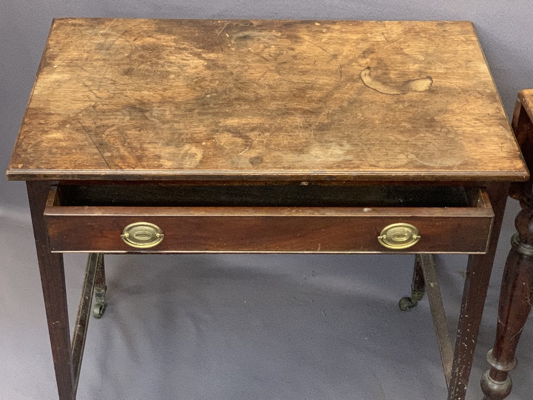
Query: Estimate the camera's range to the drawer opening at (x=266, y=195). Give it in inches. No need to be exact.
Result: 82 inches
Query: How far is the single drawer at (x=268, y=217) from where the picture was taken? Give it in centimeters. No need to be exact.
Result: 192 centimeters
